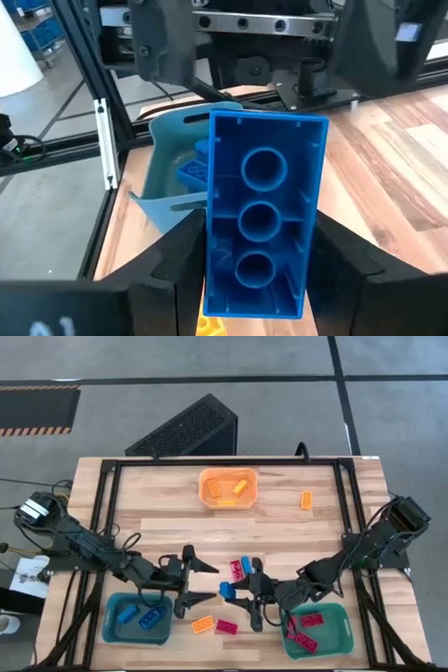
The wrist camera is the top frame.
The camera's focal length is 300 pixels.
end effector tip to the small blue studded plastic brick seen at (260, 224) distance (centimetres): 1.2
